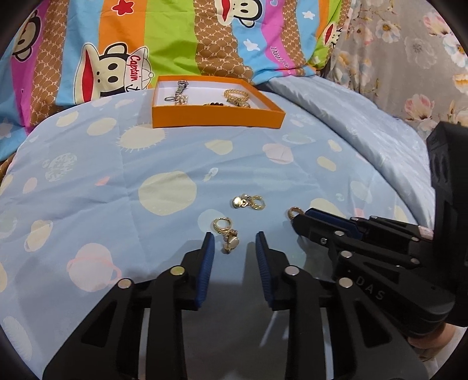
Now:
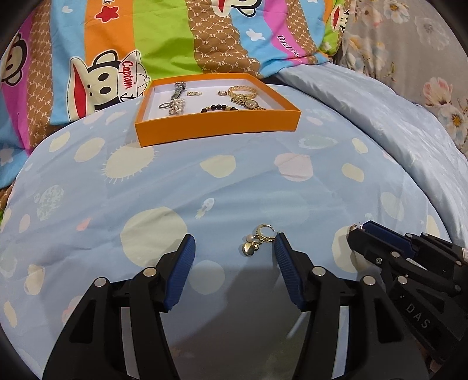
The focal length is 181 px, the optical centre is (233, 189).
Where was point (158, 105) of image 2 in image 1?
[163, 97]
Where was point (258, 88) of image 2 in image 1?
[250, 93]
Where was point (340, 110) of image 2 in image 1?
[320, 116]
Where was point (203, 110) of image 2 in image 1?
[205, 105]
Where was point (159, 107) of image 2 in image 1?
[165, 99]
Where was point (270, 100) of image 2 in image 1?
[260, 103]
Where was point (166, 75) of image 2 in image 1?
[169, 73]
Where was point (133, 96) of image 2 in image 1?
[138, 88]
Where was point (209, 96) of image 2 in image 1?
[208, 95]
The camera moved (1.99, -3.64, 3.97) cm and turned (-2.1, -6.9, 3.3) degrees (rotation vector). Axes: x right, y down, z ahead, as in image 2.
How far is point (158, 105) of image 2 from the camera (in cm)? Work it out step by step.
Same point in image 1: (163, 97)
Lens distortion: too large to triangulate
Depth by eye: about 26.1 cm
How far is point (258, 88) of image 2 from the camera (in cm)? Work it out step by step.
Same point in image 1: (250, 93)
Lens distortion: too large to triangulate
Depth by eye: about 30.8 cm
